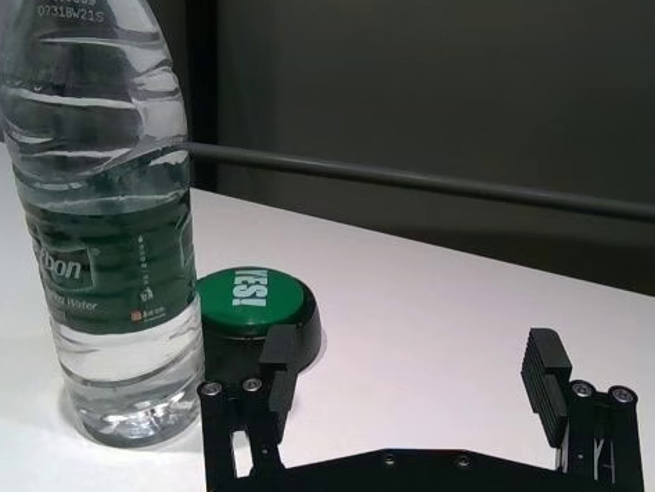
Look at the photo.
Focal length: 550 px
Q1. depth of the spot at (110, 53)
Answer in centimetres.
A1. 16.8

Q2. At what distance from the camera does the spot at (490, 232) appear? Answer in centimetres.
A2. 97.9

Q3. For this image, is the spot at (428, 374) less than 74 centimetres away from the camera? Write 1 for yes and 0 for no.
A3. 1

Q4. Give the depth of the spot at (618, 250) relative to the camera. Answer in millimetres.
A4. 920

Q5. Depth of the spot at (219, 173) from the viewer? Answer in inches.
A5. 41.9

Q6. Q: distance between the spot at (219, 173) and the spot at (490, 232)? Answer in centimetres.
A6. 52.1

